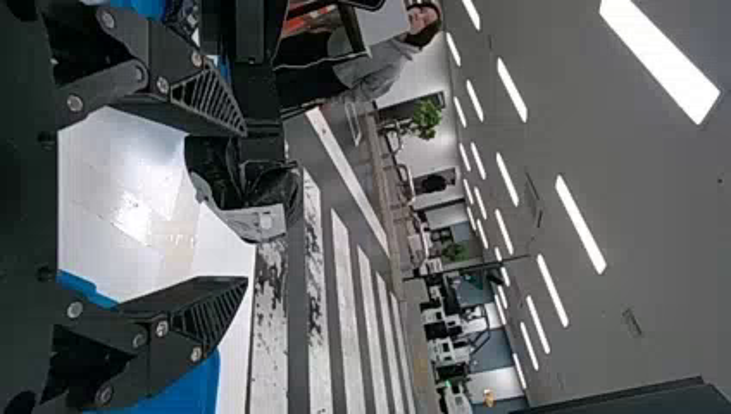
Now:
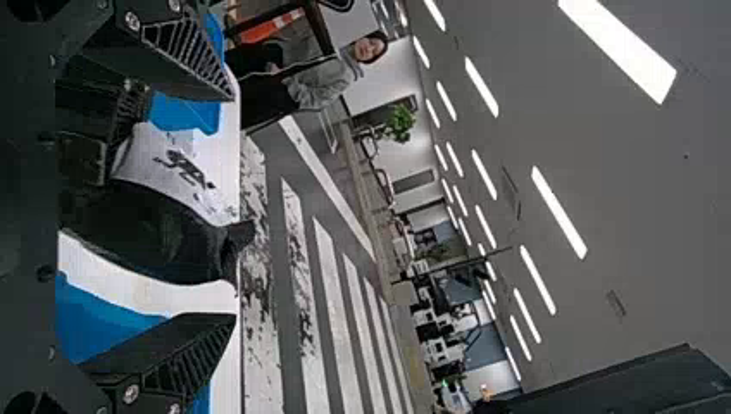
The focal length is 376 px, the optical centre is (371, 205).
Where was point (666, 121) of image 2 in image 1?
[702, 143]
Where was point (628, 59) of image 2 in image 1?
[668, 75]
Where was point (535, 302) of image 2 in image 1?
[548, 313]
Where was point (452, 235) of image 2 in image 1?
[469, 236]
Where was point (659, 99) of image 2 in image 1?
[697, 119]
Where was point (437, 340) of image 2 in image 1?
[444, 340]
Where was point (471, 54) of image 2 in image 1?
[503, 55]
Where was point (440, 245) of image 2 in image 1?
[456, 245]
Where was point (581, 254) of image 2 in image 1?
[600, 269]
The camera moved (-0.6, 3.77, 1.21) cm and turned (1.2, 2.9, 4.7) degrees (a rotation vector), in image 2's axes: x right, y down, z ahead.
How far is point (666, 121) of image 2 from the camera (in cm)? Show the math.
Same point in image 1: (702, 143)
Lens distortion: small
With the camera's turn undone = (702, 143) rotated by (-1.2, -2.9, -4.7) degrees = (663, 129)
Shift in y = 129 - 121 = 8 px, too small to triangulate
Depth ≈ 245.0 cm
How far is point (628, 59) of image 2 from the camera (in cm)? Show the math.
Same point in image 1: (668, 75)
Lens distortion: small
With the camera's turn undone = (668, 75) rotated by (-1.2, -2.9, -4.7) degrees = (626, 66)
Shift in y = 66 - 59 = 7 px, too small to triangulate
Depth ≈ 239.9 cm
